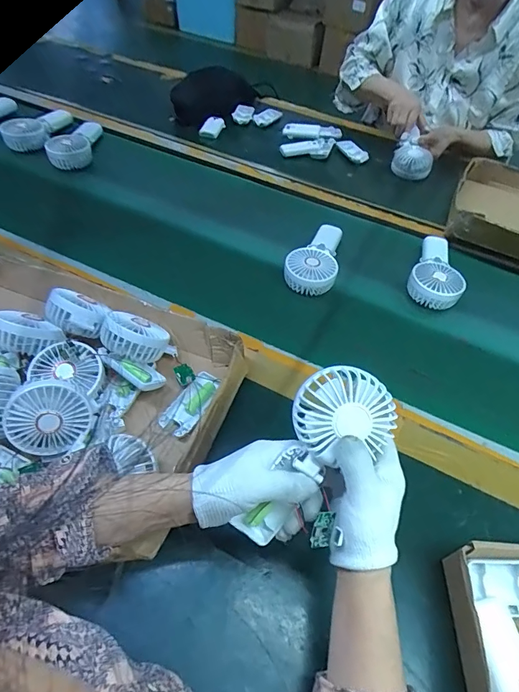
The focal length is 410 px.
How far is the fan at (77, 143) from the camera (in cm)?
89.5
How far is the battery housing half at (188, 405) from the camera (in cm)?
54.5
